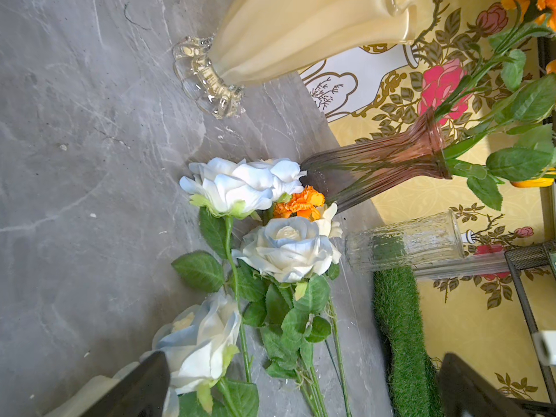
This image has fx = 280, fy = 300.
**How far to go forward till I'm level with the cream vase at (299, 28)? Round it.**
The cream vase at (299, 28): 22 cm.

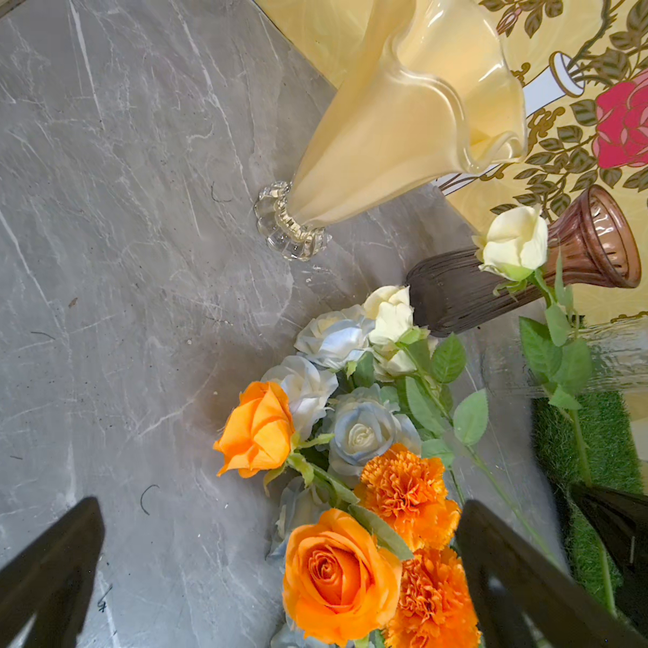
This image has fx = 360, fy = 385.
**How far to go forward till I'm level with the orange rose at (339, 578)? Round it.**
The orange rose at (339, 578): 7 cm.

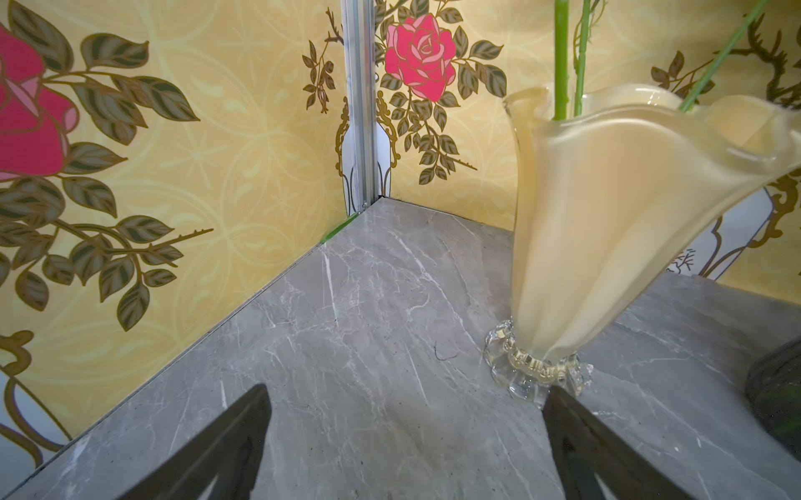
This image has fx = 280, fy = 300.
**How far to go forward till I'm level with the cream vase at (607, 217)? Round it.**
The cream vase at (607, 217): 8 cm.

